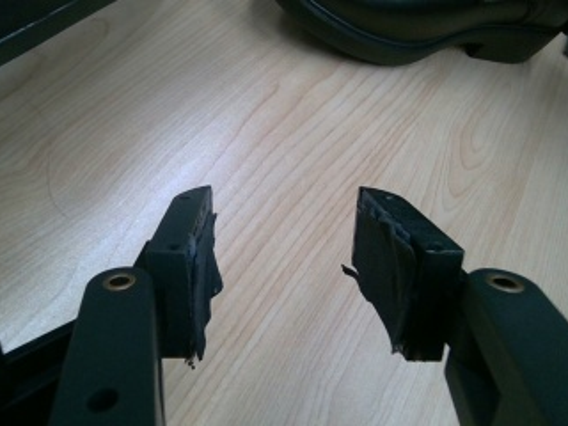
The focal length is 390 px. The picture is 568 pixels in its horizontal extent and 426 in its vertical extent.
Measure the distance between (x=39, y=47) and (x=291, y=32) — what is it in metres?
0.16

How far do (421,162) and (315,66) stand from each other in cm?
9.4

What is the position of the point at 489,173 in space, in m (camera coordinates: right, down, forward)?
(0.143, -0.028, 0.285)

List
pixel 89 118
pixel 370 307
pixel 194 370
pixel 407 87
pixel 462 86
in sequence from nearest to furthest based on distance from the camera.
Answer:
pixel 194 370
pixel 89 118
pixel 370 307
pixel 407 87
pixel 462 86

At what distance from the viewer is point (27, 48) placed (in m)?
0.18

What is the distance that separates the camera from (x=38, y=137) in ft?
0.54

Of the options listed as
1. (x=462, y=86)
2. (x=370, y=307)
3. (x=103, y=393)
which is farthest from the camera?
(x=462, y=86)

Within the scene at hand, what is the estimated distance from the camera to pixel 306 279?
19.2cm

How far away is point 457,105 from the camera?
0.30 meters

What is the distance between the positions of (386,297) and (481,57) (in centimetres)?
33.0

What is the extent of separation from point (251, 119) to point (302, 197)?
5.4 cm

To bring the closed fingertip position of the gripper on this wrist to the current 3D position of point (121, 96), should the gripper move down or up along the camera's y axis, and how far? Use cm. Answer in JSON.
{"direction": "up", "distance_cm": 6.2}

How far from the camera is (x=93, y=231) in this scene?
159 mm

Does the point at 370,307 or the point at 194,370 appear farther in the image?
the point at 370,307

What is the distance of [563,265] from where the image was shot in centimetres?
27.5

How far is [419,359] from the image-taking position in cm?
8.5

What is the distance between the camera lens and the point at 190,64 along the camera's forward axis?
21.7 centimetres

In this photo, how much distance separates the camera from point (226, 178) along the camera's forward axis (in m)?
0.20

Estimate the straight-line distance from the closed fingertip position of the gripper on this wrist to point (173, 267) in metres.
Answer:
0.04

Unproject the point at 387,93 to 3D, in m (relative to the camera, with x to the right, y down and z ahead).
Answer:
(0.072, -0.084, 0.277)

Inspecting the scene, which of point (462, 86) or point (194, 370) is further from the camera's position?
point (462, 86)

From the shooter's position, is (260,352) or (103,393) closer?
(103,393)

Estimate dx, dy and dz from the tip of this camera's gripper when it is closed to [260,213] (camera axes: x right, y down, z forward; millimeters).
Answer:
(-12, -2, 84)

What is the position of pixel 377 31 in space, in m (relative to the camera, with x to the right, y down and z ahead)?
(0.060, -0.120, 0.259)

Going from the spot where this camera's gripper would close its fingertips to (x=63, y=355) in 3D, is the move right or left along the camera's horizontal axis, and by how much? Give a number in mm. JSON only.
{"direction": "left", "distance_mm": 38}

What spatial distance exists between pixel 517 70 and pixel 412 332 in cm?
37.0

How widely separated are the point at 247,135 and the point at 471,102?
19.8 cm
